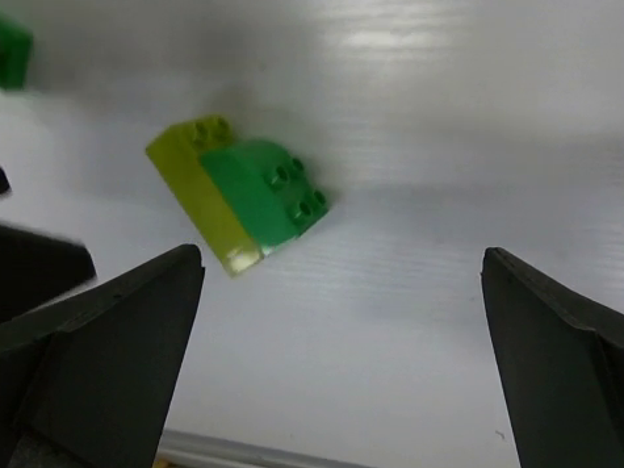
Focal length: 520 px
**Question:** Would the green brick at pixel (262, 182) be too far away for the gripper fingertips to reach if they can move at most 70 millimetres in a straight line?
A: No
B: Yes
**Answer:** A: No

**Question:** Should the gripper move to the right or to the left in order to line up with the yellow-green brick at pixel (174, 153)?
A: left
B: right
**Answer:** A: left

